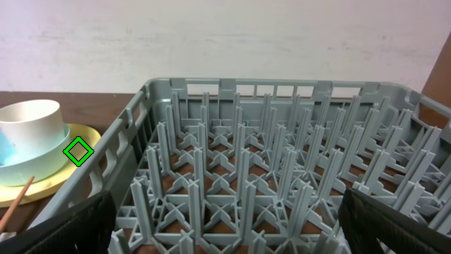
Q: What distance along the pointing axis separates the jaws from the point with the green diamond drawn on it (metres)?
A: 0.262 meters.
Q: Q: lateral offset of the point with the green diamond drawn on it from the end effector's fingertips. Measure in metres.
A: Left by 0.250 meters.
